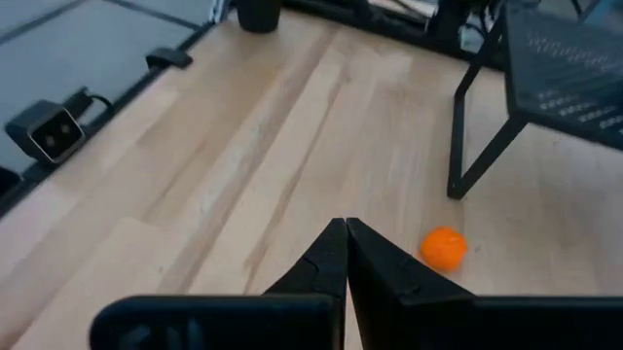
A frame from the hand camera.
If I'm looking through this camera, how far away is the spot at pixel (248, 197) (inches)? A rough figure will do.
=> 13 inches
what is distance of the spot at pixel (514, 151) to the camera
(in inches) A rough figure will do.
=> 17 inches
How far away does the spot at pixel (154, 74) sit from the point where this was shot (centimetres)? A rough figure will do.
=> 43 centimetres
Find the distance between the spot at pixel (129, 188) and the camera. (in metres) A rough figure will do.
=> 0.32 metres
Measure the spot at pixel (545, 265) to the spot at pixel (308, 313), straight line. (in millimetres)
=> 387 millimetres
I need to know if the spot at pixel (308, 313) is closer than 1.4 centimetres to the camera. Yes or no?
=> No
